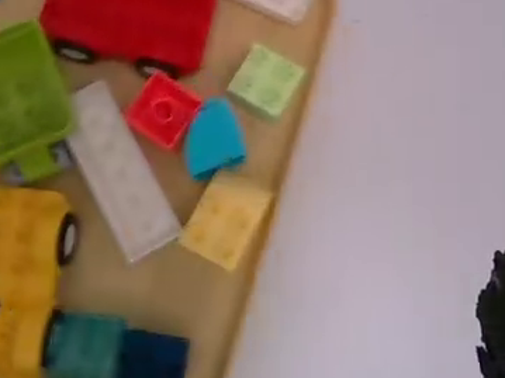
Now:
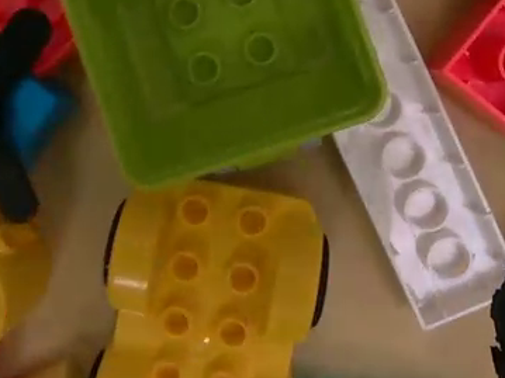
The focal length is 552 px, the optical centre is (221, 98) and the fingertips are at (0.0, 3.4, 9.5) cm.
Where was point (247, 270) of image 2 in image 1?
[24, 232]
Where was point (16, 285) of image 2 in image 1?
out of view
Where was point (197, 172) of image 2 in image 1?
out of view
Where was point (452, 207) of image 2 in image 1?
[141, 192]
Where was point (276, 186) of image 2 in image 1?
[44, 187]
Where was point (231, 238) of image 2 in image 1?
[16, 216]
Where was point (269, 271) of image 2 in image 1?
[35, 232]
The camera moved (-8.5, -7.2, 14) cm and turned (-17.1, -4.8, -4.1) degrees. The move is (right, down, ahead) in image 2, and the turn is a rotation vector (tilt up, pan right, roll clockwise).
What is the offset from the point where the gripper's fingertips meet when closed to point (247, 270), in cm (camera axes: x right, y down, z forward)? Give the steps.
In image 1: (24, 232)
Lens distortion: small
Without the rotation = (24, 232) rotated by (17.1, 4.8, 4.1) degrees = (76, 51)
Disparity in y = 51 - 270 = -219 px
Pixels from centre = 51 - 98 = -47 px
Depth = (focal length * move down - pixels from centre * move ahead) / disparity = (552 * (-7.2) - (-47) * 14) / (-219) = (-3974.4 - (-658)) / (-219) = -3316.4 / (-219) = 15.1 cm
Right of the camera = (x - centre x) * depth / focal length = (247 - 221) * 15.1 / 552 = 0.7 cm
Down from the camera = (y - centre y) * depth / focal length = (270 - 98) * 15.1 / 552 = 4.7 cm
From the fingertips = (right, down, depth) - fingertips = (0.7, 4.7, 15.1) - (0.0, 3.4, 9.5) = (0.7, 1.3, 5.6) cm
Between the fingers? no
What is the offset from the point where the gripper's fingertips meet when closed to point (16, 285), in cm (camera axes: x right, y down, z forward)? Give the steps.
In image 1: out of view, so can't triangulate
Depth: about 15.9 cm
Right of the camera = (x - centre x) * depth / focal length = (16 - 221) * 15.9 / 552 = -5.9 cm
Down from the camera = (y - centre y) * depth / focal length = (285 - 98) * 15.9 / 552 = 5.4 cm
From the fingertips = (right, down, depth) - fingertips = (-5.9, 5.4, 15.9) - (0.0, 3.4, 9.5) = (-5.9, 2.0, 6.4) cm
Between the fingers? no
